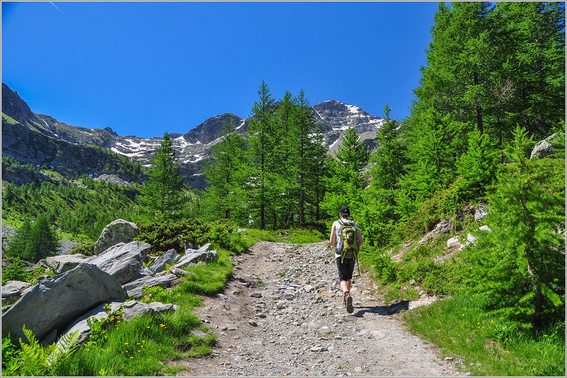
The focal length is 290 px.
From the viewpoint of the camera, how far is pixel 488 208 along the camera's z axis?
20.8 feet

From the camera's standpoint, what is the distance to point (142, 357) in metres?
5.76

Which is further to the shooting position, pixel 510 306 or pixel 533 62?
pixel 533 62

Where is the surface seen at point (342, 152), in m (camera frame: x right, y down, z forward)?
(5.13, -3.23, 25.52)

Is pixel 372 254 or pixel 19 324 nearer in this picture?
pixel 19 324

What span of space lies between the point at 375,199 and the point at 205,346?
9919 millimetres

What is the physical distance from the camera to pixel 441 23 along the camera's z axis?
25.5 m

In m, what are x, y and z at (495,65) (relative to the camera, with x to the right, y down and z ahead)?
(14.01, -8.18, 19.23)

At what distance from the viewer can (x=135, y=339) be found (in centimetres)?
605

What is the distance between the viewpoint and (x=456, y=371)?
5551mm

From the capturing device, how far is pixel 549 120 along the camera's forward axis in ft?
74.4

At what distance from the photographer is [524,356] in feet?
17.5

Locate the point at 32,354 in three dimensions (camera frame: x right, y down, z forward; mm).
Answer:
(-4419, 2917, 5125)

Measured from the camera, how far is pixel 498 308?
6.10m

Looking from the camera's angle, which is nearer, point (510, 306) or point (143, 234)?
point (510, 306)

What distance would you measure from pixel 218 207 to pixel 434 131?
23.8 metres

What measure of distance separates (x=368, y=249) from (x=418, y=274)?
10.2ft

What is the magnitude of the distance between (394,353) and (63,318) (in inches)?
296

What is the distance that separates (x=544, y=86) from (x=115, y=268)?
30.0 m

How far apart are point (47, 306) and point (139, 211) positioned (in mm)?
29756

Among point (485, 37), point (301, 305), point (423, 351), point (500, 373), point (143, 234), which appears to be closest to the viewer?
point (500, 373)

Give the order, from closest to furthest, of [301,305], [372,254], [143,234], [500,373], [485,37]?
[500,373] → [301,305] → [372,254] → [143,234] → [485,37]

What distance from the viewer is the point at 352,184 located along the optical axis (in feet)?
69.8
